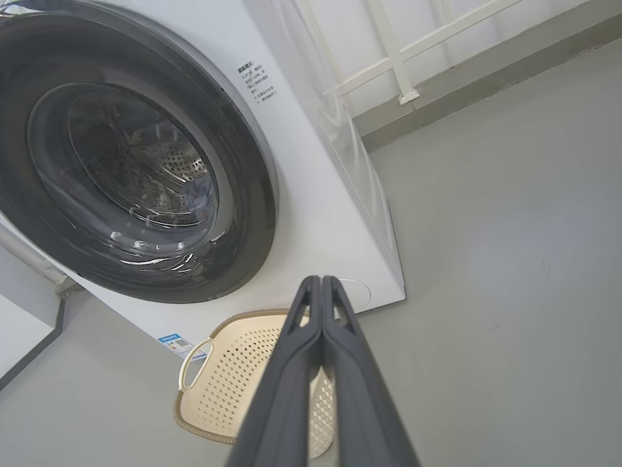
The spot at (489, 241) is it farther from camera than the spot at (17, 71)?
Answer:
Yes
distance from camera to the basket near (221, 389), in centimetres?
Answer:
62.1 cm
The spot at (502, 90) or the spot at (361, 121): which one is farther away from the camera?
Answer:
The spot at (361, 121)
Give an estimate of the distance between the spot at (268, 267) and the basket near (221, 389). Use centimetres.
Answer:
27.0 cm
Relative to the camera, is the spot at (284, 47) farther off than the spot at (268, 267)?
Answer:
No
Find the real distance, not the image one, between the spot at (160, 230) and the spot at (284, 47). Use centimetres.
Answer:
40.9 cm
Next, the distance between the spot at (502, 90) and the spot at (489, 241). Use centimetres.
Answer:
72.7 cm
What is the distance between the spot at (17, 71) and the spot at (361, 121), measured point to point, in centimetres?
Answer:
108.4 cm
